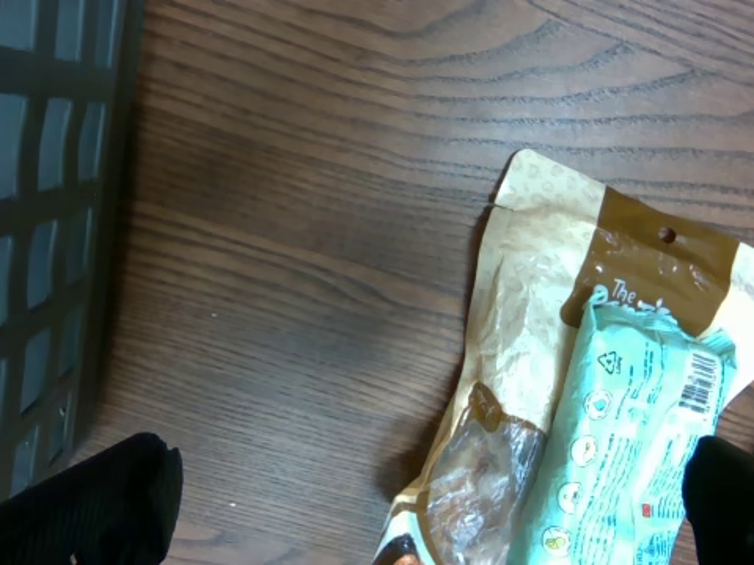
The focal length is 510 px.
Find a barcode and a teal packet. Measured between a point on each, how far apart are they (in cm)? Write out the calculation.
Barcode: pixel (701, 382), depth ≈ 21.3 cm
Teal packet: pixel (652, 375), depth ≈ 20.5 cm
Offset in the image plane ≈ 2.4 cm
Depth offset = 21.3 - 20.5 = 0.8 cm
Straight-line distance = √(offset in the image plane² + depth offset²) = √(2.4² + 0.8²) = 2.5 cm
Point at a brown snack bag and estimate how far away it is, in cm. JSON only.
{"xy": [578, 245], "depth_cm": 21.4}
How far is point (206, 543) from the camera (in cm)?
27.2
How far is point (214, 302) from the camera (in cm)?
23.6
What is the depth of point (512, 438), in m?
0.216
